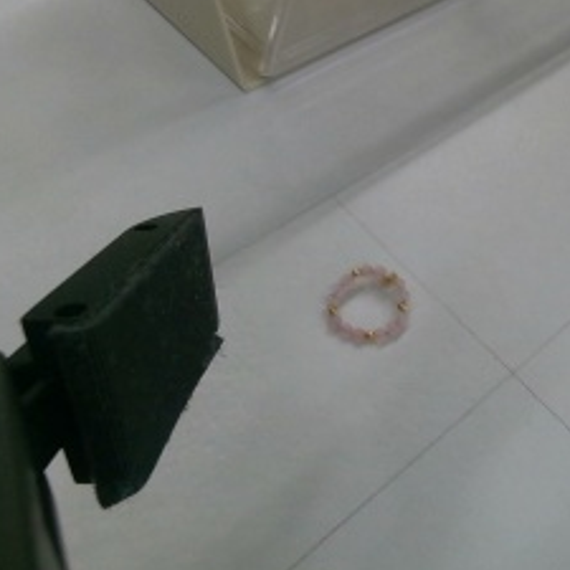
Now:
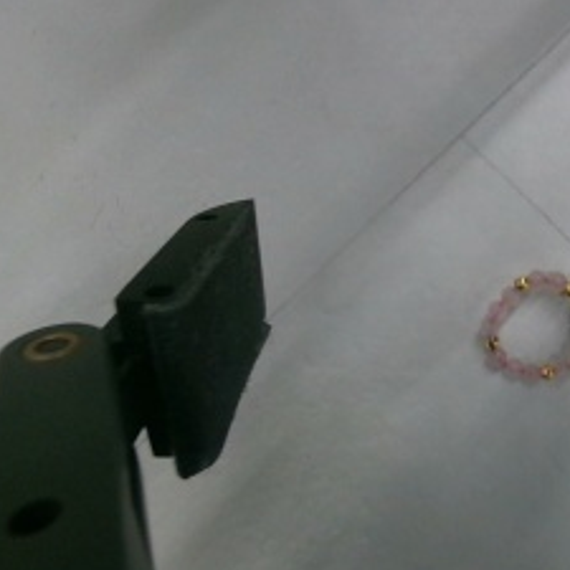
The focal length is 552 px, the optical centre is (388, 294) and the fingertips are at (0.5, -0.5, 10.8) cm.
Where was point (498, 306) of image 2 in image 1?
[338, 286]
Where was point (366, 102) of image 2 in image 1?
[273, 173]
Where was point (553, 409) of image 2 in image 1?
[379, 368]
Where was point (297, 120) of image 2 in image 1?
[225, 177]
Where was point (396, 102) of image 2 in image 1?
[293, 174]
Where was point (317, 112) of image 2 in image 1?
[239, 175]
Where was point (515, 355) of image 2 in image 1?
[347, 321]
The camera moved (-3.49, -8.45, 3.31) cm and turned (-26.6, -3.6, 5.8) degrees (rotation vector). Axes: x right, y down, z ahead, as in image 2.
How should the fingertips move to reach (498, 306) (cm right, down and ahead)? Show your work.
Same point in image 1: (338, 286)
Lens distortion: small
With the camera's turn undone = (338, 286) rotated by (26.6, 3.6, -5.8) degrees = (355, 13)
Shift in y = 13 - 306 = -293 px
Pixels from centre = 13 - 294 = -281 px
Depth = (focal length * move down - pixels from centre * move ahead) / shift = (552 * (-8.45) - (-281) * 3.31) / (-293) = (-4664.4 - (-930.11)) / (-293) = -3734.29 / (-293) = 12.7 cm
Right of the camera = (x - centre x) * depth / focal length = (498 - 388) * 12.7 / 552 = 2.5 cm
Down from the camera = (y - centre y) * depth / focal length = (306 - 294) * 12.7 / 552 = 0.3 cm
Offset = (right, down, depth) - fingertips = (2.5, 0.3, 12.7) - (0.5, -0.5, 10.8) = (2.0, 0.8, 1.9) cm
Would the fingertips close on that exact spot? no
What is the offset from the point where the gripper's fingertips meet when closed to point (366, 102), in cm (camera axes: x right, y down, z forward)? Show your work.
Same point in image 1: (273, 173)
Lens distortion: small
With the camera's turn undone = (273, 173) rotated by (26.6, 3.6, -5.8) degrees = (256, -132)
Shift in y = -132 - 102 = -234 px
Pixels from centre = -132 - 294 = -426 px
Depth = (focal length * move down - pixels from centre * move ahead) / shift = (552 * (-8.45) - (-426) * 3.31) / (-234) = (-4664.4 - (-1410.06)) / (-234) = -3254.34 / (-234) = 13.9 cm
Right of the camera = (x - centre x) * depth / focal length = (366 - 388) * 13.9 / 552 = -0.6 cm
Down from the camera = (y - centre y) * depth / focal length = (102 - 294) * 13.9 / 552 = -4.8 cm
Offset = (right, down, depth) - fingertips = (-0.6, -4.8, 13.9) - (0.5, -0.5, 10.8) = (-1.1, -4.3, 3.1) cm
Would the fingertips close on that exact spot? no
